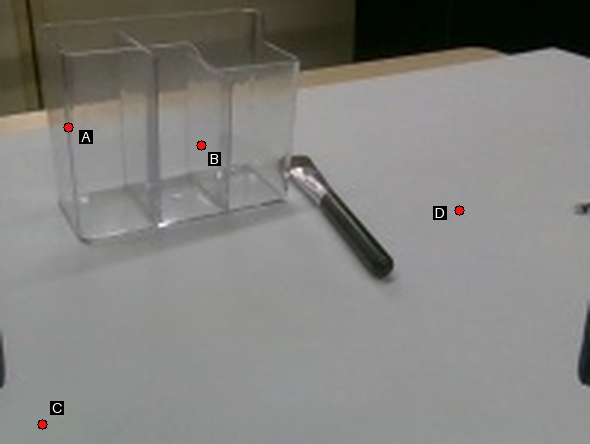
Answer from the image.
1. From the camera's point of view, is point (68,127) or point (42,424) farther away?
point (68,127)
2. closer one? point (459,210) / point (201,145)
point (201,145)
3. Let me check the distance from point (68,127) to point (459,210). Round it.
0.23 metres
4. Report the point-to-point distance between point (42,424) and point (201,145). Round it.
0.17 metres
